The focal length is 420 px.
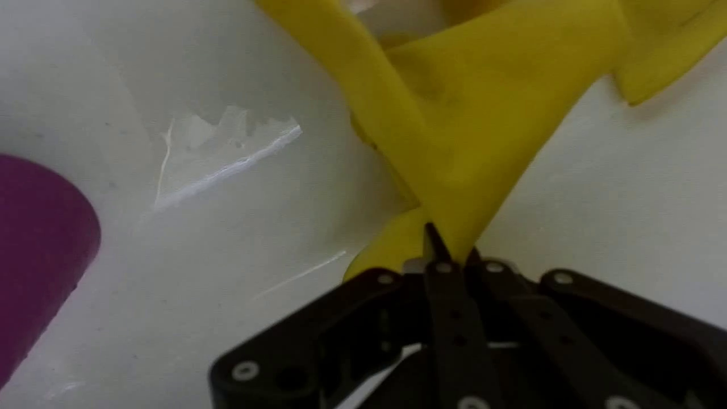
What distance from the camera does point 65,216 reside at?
179mm

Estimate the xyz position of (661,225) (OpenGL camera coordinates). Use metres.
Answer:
(0.230, -0.015, -0.325)

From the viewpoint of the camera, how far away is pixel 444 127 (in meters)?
0.15

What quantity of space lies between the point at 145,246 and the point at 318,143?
105mm

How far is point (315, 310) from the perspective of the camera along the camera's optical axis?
0.345 feet

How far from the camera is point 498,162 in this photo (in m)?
0.14

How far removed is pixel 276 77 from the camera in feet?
0.64

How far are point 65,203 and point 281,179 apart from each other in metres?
0.10

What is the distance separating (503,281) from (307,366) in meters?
0.06

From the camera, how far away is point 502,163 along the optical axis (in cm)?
14.1

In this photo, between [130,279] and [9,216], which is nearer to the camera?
[9,216]

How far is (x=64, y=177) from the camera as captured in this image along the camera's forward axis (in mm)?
188

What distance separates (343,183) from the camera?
0.766ft

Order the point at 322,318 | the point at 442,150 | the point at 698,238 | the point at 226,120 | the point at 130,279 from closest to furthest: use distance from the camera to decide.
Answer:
the point at 322,318, the point at 442,150, the point at 226,120, the point at 130,279, the point at 698,238

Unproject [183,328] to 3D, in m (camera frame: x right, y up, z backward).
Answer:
(-0.107, -0.072, -0.244)

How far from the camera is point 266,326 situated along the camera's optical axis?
0.853ft

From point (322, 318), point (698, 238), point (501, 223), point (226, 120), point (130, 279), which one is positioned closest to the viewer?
point (322, 318)

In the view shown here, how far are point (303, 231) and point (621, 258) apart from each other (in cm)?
25.6

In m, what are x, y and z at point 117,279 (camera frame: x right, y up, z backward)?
(-0.131, -0.039, -0.220)

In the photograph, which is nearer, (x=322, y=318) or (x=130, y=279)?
(x=322, y=318)

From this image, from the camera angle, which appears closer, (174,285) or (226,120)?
(226,120)

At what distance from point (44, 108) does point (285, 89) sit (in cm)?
10.0

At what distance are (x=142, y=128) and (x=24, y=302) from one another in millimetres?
84
